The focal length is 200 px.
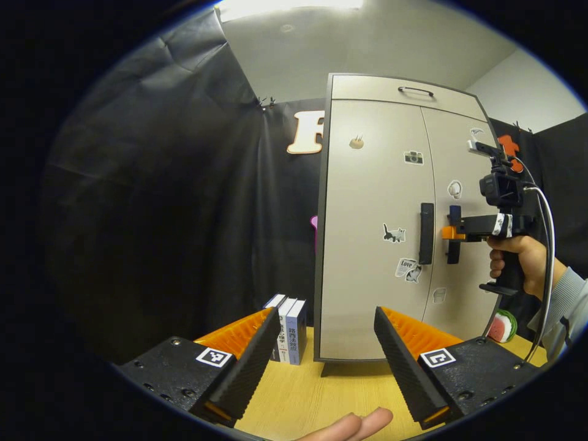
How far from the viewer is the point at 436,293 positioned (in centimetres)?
33.4

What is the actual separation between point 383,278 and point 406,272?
0.054m

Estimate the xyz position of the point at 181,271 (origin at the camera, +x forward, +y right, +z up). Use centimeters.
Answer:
(50.6, -34.7, -16.8)

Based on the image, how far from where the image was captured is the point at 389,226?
376mm

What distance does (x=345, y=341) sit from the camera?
1.284ft

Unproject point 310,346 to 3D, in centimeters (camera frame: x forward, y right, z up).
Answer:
(61.2, 3.8, -55.0)

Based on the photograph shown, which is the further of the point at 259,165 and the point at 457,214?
the point at 259,165

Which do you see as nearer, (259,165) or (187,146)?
(187,146)

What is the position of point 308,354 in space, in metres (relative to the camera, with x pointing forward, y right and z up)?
(0.554, 0.026, -0.551)

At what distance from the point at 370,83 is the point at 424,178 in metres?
0.369

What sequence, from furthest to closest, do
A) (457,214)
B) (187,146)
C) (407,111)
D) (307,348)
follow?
(307,348)
(187,146)
(407,111)
(457,214)

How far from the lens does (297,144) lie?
0.909m

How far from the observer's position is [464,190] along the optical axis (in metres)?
0.325

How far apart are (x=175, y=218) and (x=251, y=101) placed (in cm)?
73.3

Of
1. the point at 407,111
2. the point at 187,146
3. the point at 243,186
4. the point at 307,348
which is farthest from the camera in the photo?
the point at 243,186

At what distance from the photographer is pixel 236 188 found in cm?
81.6

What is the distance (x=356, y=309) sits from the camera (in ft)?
1.271

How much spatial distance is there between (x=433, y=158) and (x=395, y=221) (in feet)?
0.669

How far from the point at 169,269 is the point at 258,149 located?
782mm

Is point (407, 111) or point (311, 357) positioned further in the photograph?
point (311, 357)

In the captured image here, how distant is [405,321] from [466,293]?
40.9cm

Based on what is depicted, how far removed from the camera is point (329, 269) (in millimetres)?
404

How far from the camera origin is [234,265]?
79.5 centimetres
